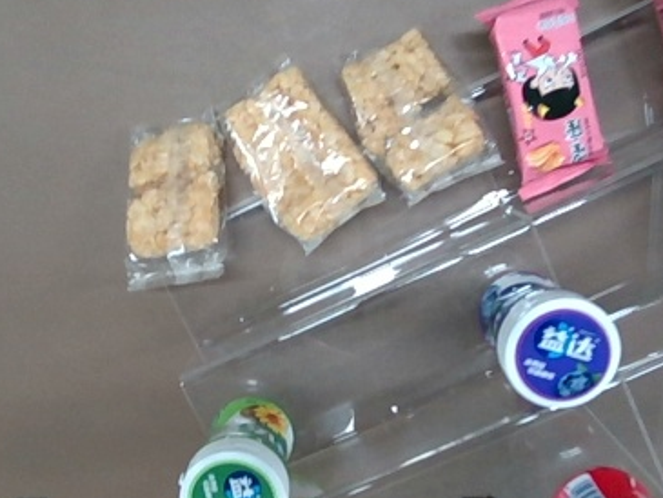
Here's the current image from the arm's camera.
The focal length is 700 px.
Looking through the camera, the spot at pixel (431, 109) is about 0.445 m away.
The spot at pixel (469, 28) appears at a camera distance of 0.480 m.
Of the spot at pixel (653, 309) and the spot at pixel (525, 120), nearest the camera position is the spot at pixel (525, 120).
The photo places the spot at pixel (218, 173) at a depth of 0.468 m.
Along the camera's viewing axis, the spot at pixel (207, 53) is 0.487 m out.
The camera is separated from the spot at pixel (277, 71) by 0.479 m.
